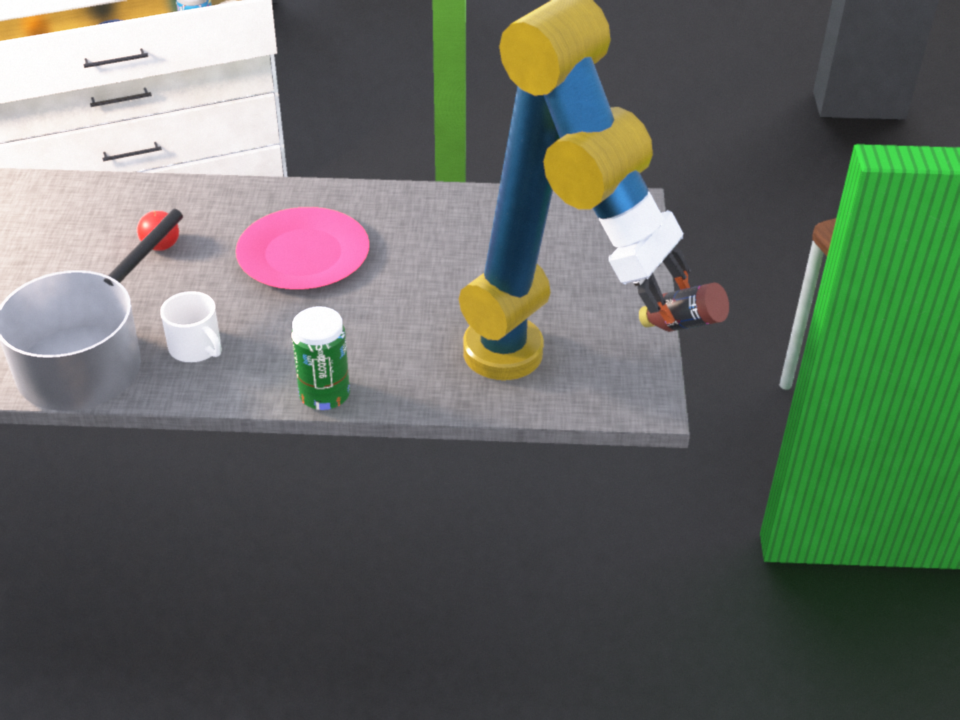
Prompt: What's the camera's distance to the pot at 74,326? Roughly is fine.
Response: 2.1 m.

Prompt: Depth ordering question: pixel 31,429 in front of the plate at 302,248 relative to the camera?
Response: Nope.

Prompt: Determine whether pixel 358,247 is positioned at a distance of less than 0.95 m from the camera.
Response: Nope.

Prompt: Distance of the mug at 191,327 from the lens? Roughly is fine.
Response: 2.0 m.

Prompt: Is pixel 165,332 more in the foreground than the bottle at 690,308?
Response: Nope.

